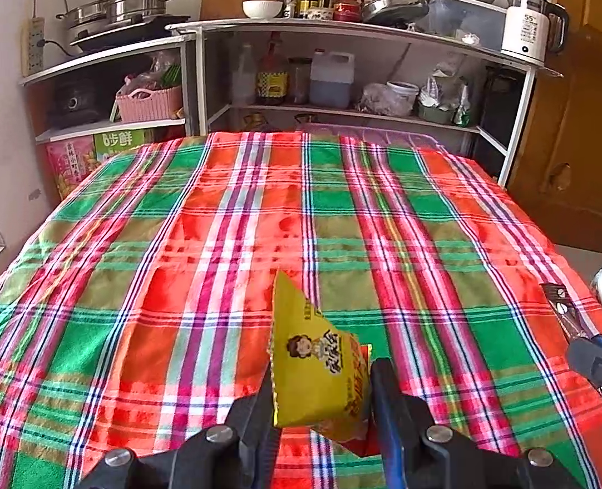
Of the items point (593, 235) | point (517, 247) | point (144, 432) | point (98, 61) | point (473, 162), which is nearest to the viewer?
point (144, 432)

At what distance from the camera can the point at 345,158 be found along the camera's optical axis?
0.448m

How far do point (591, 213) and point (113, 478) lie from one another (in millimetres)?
1724

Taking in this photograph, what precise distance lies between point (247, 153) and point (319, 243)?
0.691 ft

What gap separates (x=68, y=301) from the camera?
0.733 feet

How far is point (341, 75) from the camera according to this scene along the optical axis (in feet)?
3.725

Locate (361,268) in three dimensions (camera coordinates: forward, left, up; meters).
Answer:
(0.266, -0.048, -0.019)

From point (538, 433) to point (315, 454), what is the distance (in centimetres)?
13.6

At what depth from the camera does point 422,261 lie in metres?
0.276

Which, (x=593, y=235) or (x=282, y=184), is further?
(x=593, y=235)

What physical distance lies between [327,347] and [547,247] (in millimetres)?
338

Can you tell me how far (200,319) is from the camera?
0.725 ft

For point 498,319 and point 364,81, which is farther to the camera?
point 364,81

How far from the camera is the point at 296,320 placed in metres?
0.091

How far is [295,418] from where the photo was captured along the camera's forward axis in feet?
0.240

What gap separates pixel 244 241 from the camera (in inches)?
11.54

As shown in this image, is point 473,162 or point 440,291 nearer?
point 440,291

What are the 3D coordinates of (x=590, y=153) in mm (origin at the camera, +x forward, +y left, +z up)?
(984, -1151, 414)

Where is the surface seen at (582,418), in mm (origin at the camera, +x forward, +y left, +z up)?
(146, -185, -110)

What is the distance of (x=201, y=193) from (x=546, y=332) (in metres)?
0.361

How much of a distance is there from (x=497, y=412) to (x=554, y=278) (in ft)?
0.585

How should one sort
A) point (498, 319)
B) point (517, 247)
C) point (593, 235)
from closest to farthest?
point (498, 319) → point (517, 247) → point (593, 235)

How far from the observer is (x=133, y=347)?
196mm
